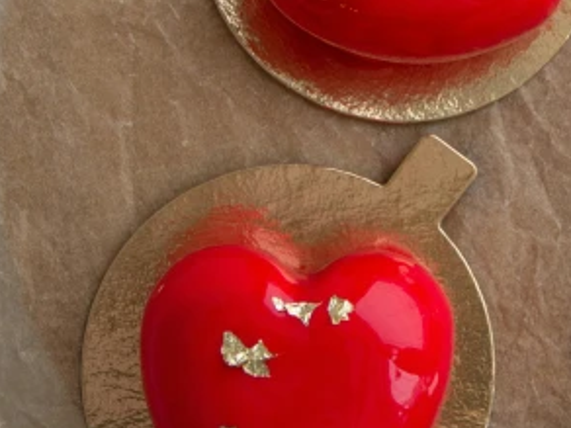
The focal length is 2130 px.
**Question:** Estimate depth: the heart-shaped cake with red glaze near (294, 384). A rough figure will do.
**Answer:** 419 mm.

**Question:** camera to pixel (128, 403) distance pls
A rough figure will do.
**Answer:** 441 mm.

**Question:** How far away does pixel (130, 344) sit from the point where this was shot? A rough figure will do.
**Answer:** 441 mm.

**Question:** How far does pixel (20, 360) lie from the point of view of this shot? A rough figure will do.
**Answer:** 445 mm.

**Question:** Looking at this photo, what's the depth of pixel (53, 67)? A rough figure will do.
**Answer:** 451 mm.

**Question:** how far the heart-shaped cake with red glaze near (294, 384) from pixel (20, 360)
A rough figure will do.
**Answer:** 65 mm.

